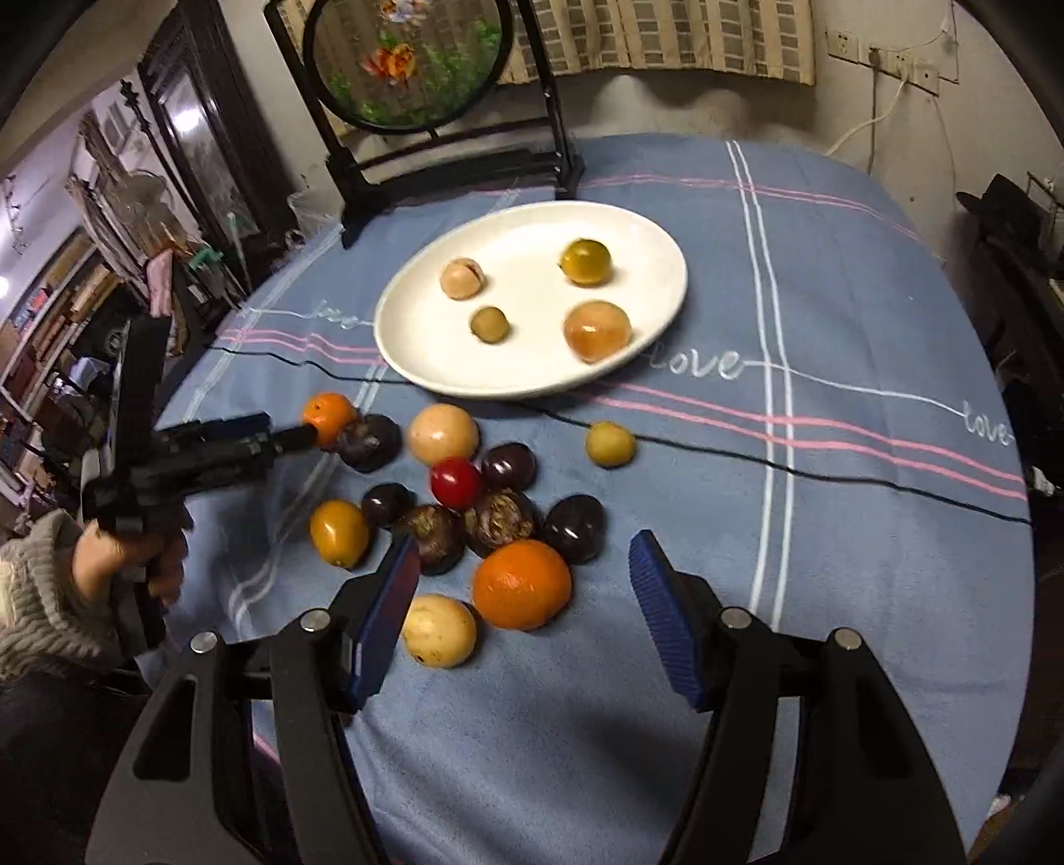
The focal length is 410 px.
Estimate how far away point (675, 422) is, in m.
0.237
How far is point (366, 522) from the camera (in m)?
0.239
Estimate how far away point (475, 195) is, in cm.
51.0
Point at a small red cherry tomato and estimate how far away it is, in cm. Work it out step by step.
Pixel: (456, 482)
Edges: (456, 457), (456, 510)
Size in the image = 510 − 457 = 53 px
Real size ≈ 3.1 cm
Depth = focal length × real size / size in the image = 410 × 3.1 / 53 = 24.0 cm
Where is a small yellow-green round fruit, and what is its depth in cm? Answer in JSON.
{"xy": [441, 626], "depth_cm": 17.6}
